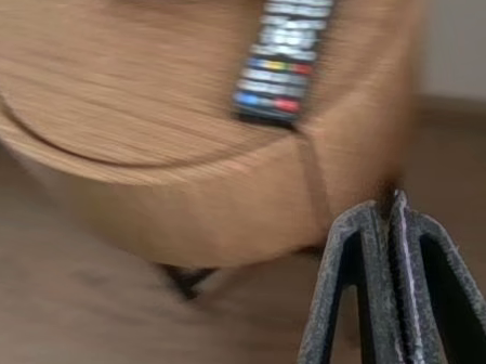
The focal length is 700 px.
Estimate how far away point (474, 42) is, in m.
0.971
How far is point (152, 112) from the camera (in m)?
0.537
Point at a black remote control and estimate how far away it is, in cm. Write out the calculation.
Pixel: (270, 91)
Opposite edges: (262, 17), (321, 38)
Span in pixels = √((321 − 262)² + (38 − 17)²) = 63 px
Real span ≈ 5.0 cm
Distance = focal length × real span / span in pixels = 700 × 5.0 / 63 = 55.6 cm
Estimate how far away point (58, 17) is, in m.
0.591
